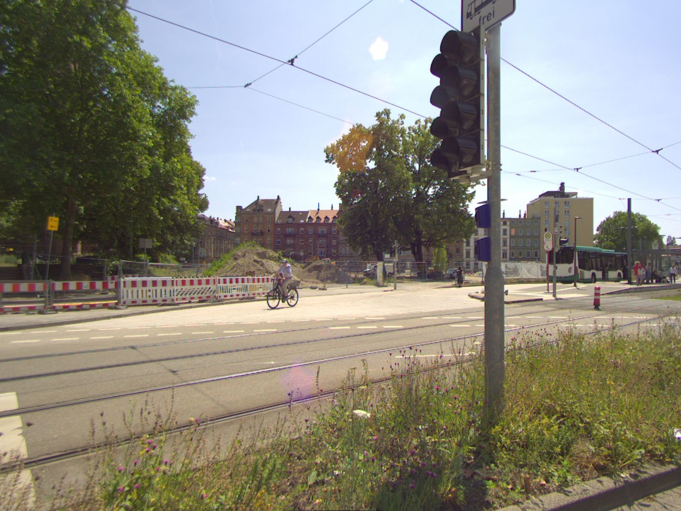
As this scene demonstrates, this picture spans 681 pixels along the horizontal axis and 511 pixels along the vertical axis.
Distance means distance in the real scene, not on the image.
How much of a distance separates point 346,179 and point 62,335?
163 ft

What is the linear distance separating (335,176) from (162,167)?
107 feet

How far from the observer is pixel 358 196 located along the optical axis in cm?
5203

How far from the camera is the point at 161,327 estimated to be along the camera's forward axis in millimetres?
10324

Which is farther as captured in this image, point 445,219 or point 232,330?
point 445,219

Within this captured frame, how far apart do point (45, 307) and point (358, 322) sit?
451 inches

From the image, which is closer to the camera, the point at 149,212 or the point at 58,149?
the point at 58,149

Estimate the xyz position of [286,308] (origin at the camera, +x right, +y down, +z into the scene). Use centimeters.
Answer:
(-184, 176, 1427)

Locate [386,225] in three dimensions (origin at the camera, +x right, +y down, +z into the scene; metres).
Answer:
(5.62, -3.56, 50.90)

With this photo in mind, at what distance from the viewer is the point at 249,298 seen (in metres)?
20.3

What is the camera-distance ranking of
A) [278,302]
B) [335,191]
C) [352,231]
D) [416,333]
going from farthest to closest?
[335,191] → [352,231] → [278,302] → [416,333]

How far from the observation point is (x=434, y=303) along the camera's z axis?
16.0 metres

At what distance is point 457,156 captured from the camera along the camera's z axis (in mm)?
3451

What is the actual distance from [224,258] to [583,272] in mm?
35686

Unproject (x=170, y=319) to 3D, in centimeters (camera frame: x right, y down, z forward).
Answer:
(-484, 176, 1194)

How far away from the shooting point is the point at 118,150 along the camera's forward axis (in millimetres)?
25370

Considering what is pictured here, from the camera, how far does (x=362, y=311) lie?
1296cm

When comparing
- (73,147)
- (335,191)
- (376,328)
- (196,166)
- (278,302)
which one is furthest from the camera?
(335,191)

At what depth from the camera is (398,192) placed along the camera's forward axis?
165ft

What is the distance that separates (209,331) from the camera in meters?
9.24

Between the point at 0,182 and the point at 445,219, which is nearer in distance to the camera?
the point at 0,182

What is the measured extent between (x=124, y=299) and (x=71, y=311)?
240 cm

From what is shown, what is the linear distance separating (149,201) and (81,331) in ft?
72.9
